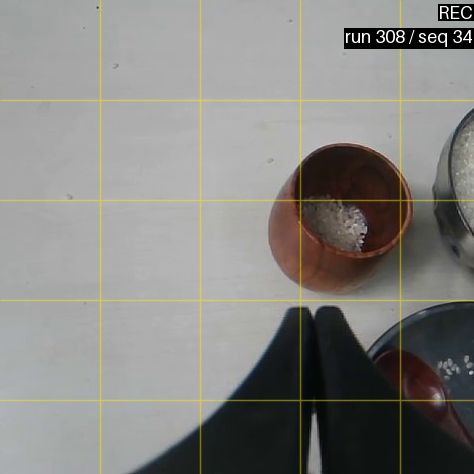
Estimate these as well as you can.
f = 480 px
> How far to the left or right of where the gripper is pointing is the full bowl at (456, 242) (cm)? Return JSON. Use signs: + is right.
{"right_cm": 8.7}
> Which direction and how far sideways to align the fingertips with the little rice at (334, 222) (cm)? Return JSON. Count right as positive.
{"right_cm": 1.5}
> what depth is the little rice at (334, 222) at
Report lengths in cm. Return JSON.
{"estimate_cm": 30.2}
